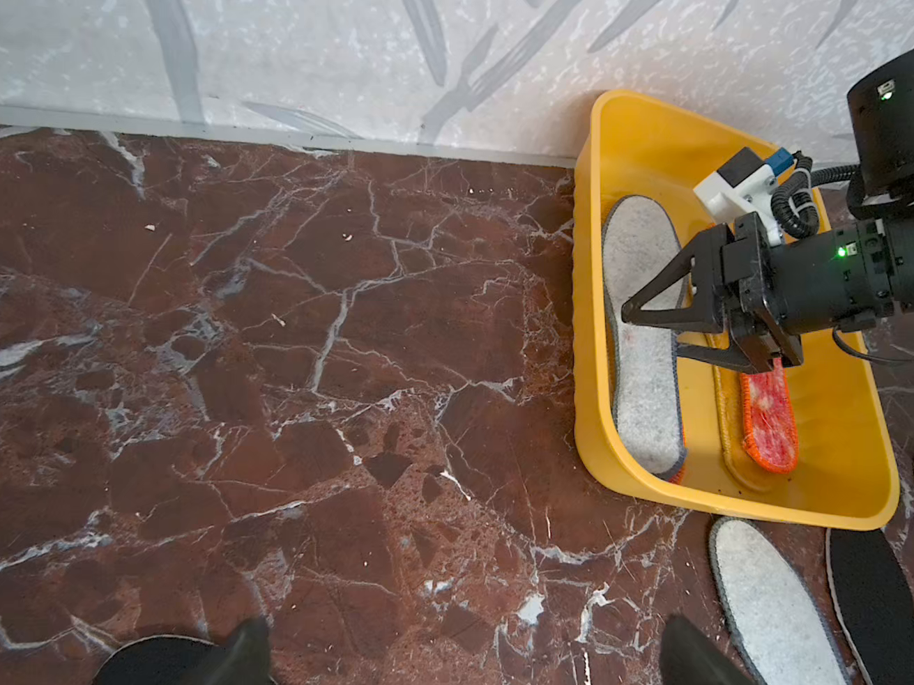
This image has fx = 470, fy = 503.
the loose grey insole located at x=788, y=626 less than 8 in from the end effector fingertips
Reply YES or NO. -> NO
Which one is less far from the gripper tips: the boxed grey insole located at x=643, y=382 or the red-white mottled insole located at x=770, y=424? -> the boxed grey insole
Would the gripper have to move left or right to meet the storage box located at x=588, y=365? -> Right for the storage box located at x=588, y=365.
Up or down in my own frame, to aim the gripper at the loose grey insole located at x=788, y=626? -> The gripper should go down.
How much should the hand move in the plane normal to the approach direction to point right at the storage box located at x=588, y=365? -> Move the gripper 3.3 in to the right and 2.2 in down.
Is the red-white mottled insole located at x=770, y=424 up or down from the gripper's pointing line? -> You'd move down.
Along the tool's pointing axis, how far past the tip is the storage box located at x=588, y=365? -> The storage box located at x=588, y=365: 9.3 in.
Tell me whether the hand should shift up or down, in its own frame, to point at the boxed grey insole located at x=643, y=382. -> Move down.
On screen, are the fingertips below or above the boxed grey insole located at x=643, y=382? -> The fingertips appear below the boxed grey insole located at x=643, y=382 in the picture.
